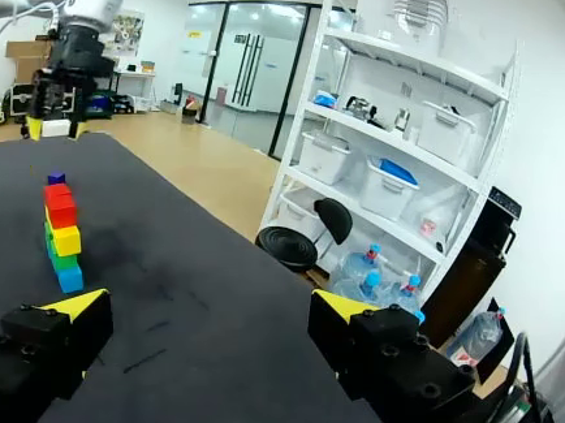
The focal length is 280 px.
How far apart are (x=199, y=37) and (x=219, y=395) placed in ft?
16.18

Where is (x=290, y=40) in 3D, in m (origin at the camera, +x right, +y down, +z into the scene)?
(0.210, -2.117, 2.996)

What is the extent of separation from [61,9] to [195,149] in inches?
119.28

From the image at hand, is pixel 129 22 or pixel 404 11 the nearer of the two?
pixel 404 11

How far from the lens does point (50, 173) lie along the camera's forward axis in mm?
466

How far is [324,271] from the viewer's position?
5.710ft

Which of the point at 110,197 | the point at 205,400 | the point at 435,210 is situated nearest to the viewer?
the point at 205,400

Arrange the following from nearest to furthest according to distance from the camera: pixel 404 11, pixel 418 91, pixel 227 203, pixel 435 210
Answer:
1. pixel 404 11
2. pixel 418 91
3. pixel 435 210
4. pixel 227 203

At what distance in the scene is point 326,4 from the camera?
1.22m

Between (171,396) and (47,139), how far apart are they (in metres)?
0.84

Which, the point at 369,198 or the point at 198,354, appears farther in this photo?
the point at 369,198

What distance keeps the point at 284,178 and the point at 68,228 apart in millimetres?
1532

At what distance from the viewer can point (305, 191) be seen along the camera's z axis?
1.89 metres

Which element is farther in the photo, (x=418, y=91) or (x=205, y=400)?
(x=418, y=91)

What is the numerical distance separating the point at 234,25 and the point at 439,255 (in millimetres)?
3971

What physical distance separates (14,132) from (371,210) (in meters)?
3.89

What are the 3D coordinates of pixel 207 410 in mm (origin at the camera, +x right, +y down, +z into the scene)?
(-64, 209, 224)

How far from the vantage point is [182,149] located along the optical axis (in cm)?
300.8

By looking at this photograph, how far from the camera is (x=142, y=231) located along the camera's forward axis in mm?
440

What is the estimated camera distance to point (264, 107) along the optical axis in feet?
11.43

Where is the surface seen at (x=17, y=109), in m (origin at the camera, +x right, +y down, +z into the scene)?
(-3.330, -1.327, 2.121)

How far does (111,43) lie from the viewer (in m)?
3.19

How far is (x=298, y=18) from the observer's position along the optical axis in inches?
111.74
